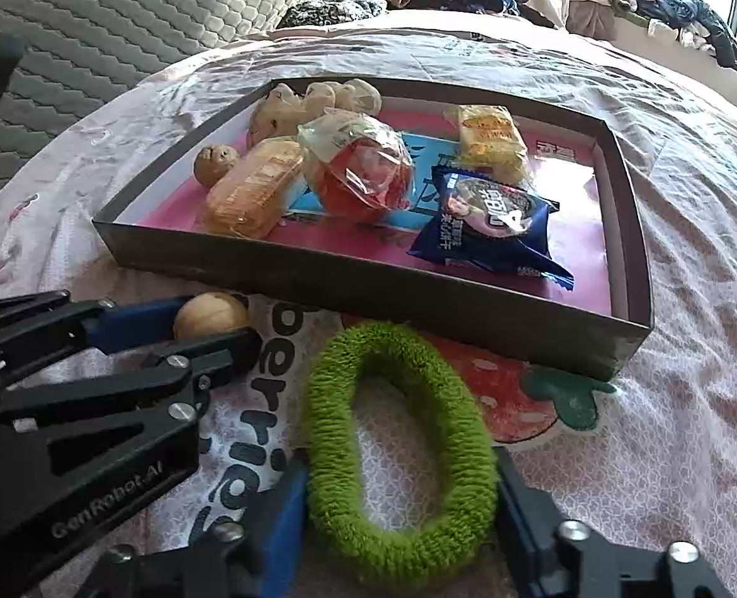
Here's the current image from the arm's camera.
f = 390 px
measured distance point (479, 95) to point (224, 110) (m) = 0.213
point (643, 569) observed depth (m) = 0.052
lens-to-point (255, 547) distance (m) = 0.066
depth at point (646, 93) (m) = 0.441
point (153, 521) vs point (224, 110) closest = point (153, 521)
